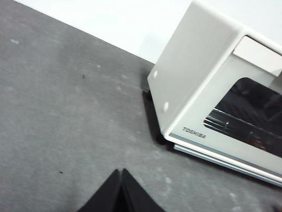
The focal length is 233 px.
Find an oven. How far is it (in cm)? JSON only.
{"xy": [194, 78], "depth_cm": 33.0}
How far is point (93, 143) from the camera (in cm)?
32.1
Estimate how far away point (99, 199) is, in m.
0.089
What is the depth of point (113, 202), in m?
0.093
